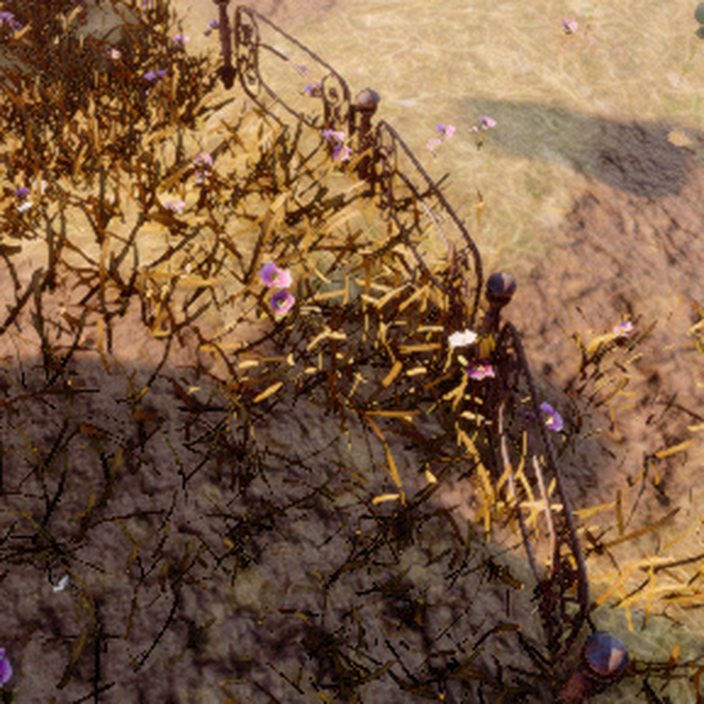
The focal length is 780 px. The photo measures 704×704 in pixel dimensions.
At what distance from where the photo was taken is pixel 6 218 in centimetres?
520

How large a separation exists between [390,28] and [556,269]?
11.8 feet

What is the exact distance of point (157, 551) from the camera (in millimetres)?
3507

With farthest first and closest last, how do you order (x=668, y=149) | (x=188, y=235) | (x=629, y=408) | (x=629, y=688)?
(x=668, y=149)
(x=629, y=408)
(x=188, y=235)
(x=629, y=688)

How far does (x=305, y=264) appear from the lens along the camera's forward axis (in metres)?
5.06

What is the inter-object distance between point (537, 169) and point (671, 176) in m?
1.40

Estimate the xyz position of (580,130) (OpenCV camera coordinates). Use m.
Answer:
(2.10, -2.04, 7.20)

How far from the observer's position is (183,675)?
3.28m

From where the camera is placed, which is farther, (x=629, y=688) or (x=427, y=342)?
(x=427, y=342)

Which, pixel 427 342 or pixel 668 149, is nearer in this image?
pixel 427 342

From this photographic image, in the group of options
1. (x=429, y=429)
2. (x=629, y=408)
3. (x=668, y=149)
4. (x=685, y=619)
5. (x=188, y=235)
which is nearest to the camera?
(x=685, y=619)

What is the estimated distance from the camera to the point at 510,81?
7.48 metres

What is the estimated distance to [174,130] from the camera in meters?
6.15

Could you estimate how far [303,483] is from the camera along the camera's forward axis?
12.6ft

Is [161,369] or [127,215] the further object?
[127,215]

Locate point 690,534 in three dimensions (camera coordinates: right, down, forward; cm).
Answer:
(199, 107, 460)

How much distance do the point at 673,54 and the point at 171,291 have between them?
680cm

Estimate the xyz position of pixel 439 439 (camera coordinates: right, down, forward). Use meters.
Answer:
(0.47, 0.48, 4.25)

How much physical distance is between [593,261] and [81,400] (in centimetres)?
403

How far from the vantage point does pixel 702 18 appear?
7.11m

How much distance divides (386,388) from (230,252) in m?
1.30

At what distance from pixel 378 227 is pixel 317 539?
266cm

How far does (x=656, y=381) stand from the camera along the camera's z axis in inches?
212
